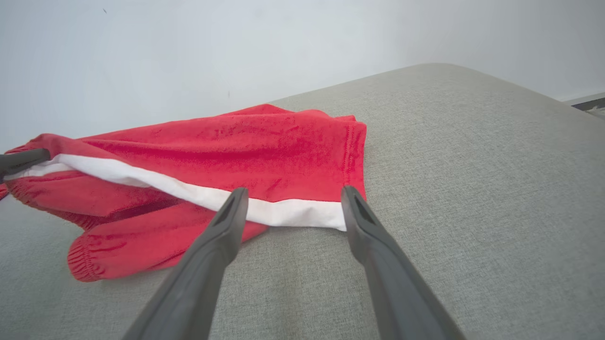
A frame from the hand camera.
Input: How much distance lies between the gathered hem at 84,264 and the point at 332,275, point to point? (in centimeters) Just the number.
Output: 20.0
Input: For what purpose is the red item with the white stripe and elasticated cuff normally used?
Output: Wearing as clothing
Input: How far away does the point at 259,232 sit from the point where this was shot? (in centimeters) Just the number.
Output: 19.8
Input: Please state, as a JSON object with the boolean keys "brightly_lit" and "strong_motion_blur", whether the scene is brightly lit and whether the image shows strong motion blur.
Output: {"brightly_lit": true, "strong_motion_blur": false}
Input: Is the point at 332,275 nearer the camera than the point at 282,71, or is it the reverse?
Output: point at 332,275
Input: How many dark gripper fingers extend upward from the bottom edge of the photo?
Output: Two dark gripper fingers extend upward from the bottom edge.
